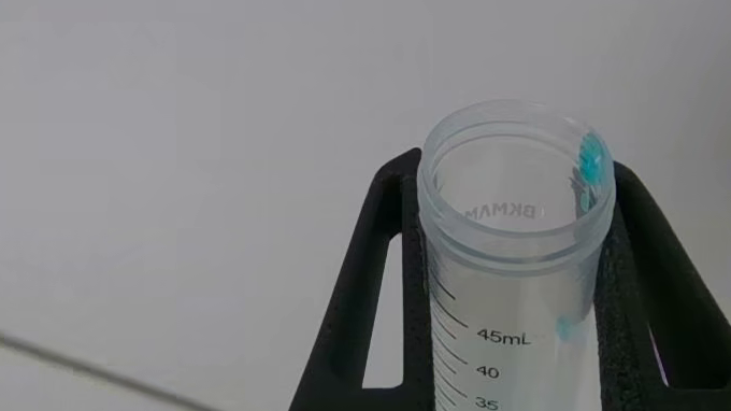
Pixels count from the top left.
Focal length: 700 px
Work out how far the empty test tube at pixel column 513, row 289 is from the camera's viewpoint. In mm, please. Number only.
108
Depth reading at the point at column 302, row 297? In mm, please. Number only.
332
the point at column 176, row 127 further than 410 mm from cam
no
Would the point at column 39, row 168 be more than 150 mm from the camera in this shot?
yes
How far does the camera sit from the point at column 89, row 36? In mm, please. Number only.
316
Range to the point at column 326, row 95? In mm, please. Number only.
319
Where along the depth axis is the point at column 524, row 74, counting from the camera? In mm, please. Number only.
318
